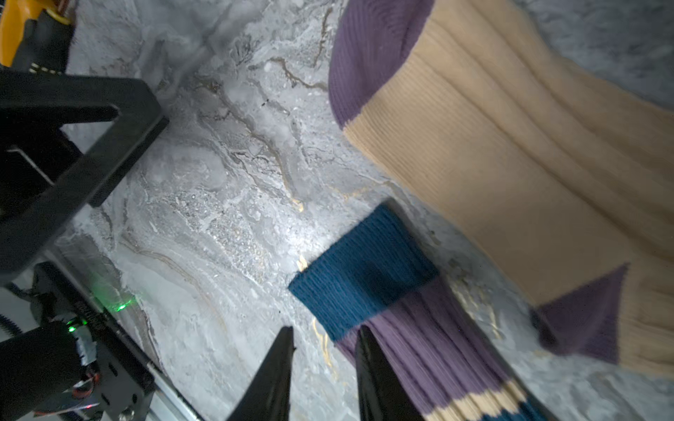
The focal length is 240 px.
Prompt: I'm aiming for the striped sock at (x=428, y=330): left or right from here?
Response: From what I can see, right.

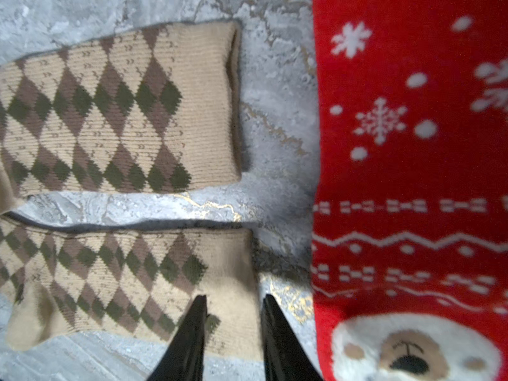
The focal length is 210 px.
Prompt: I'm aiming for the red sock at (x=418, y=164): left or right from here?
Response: From what I can see, right.

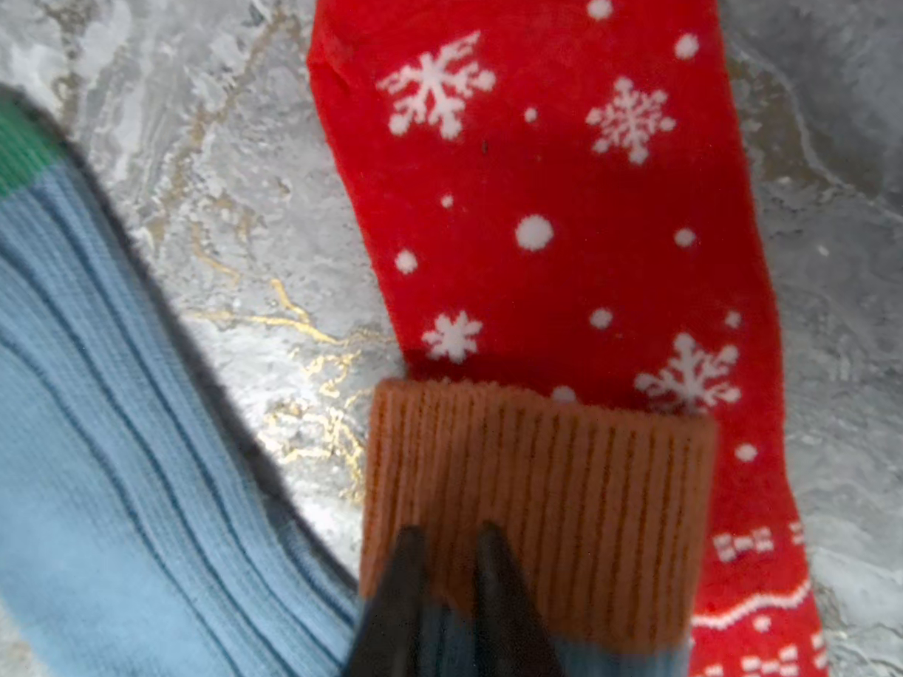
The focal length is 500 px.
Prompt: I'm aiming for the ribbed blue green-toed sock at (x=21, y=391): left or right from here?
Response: From what I can see, left.

